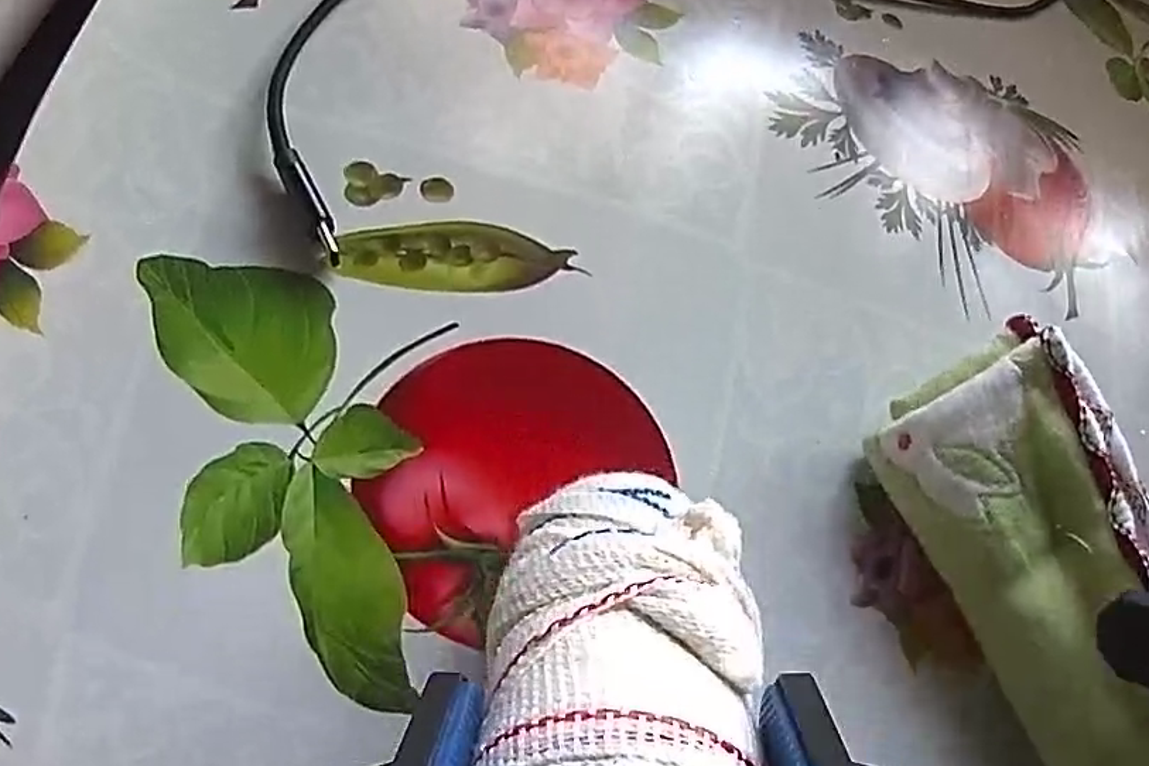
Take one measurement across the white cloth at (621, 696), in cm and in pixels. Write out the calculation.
Actual size: about 3.6 cm
Edges: (488, 696), (758, 696)
Size in pixels = 758 - 488 = 270 px
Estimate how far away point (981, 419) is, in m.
0.176
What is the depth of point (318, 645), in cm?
16.4
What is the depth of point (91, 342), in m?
0.162
